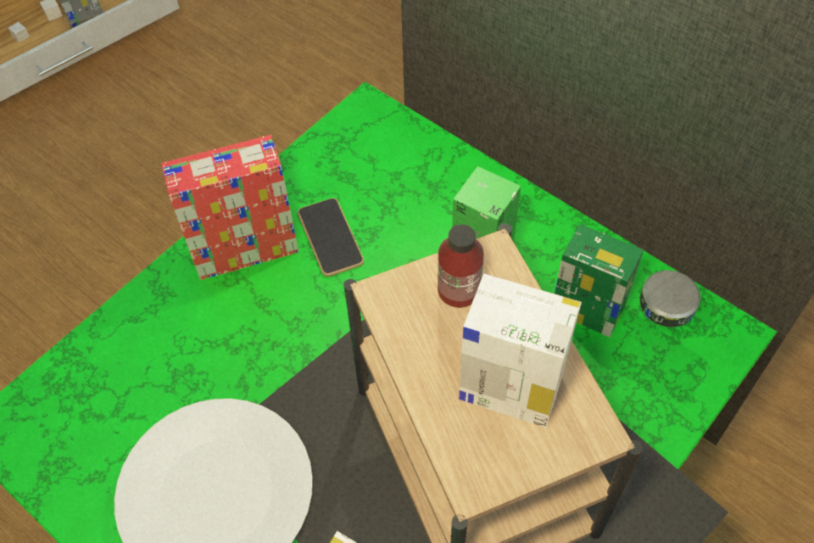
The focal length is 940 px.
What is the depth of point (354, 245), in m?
1.49
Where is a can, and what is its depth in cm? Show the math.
Location: (669, 299)
Edge pixels: (644, 286), (695, 312)
Size in the image = √((695 − 644)² + (312 − 286)²) = 57 px
Physical size ≈ 8.3 cm
Depth = focal length × physical size ÷ size in the image = 940 × 8.3 ÷ 57 = 136.9 cm
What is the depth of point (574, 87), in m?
1.52
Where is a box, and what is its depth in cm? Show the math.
Location: (231, 206)
Edge pixels: (179, 222), (286, 194)
Size in the image = √((286 − 179)² + (222 − 194)²) = 111 px
Physical size ≈ 15.8 cm
Depth = focal length × physical size ÷ size in the image = 940 × 15.8 ÷ 111 = 133.8 cm
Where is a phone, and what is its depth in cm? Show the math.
Location: (331, 237)
Edge pixels: (311, 244), (349, 229)
Size in the image = √((349 − 311)² + (244 − 229)²) = 41 px
Physical size ≈ 6.7 cm
Depth = focal length × physical size ÷ size in the image = 940 × 6.7 ÷ 41 = 153.6 cm
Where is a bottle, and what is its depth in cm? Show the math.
Location: (459, 266)
Edge pixels: (438, 264), (483, 267)
Size in the image = √((483 − 438)² + (267 − 264)²) = 45 px
Physical size ≈ 5.0 cm
Depth = focal length × physical size ÷ size in the image = 940 × 5.0 ÷ 45 = 104.4 cm
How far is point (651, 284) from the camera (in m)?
1.41
